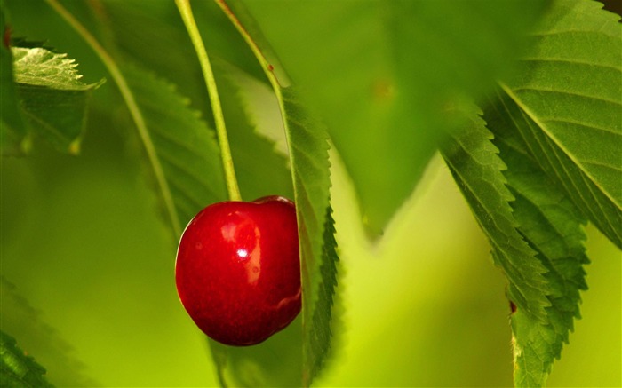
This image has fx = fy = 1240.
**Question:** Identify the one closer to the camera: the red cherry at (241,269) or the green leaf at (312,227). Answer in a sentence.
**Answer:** When the red cherry at (241,269) and the green leaf at (312,227) are compared by distance to the camera, the closer is the green leaf.

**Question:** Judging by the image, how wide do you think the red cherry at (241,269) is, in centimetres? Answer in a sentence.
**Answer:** Measured across, the red cherry at (241,269) comes to 2.2 cm.

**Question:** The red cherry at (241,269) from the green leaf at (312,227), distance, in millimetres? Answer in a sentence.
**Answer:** The distance separating the red cherry at (241,269) and the green leaf at (312,227) is roughly 39 mm.

